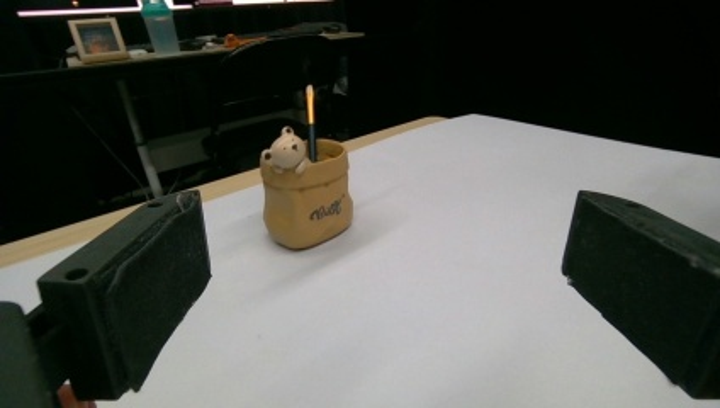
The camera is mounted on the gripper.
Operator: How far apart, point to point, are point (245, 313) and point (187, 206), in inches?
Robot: My estimate is 7.6 in.
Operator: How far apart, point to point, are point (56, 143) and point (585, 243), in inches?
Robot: My estimate is 74.2 in.
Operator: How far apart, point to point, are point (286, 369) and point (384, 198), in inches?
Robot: My estimate is 9.0 in.
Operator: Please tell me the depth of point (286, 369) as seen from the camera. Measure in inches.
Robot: 8.6 in from the camera.
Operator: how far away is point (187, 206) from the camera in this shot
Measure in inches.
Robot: It's about 3.4 in away.
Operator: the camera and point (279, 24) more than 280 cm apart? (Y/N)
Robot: N
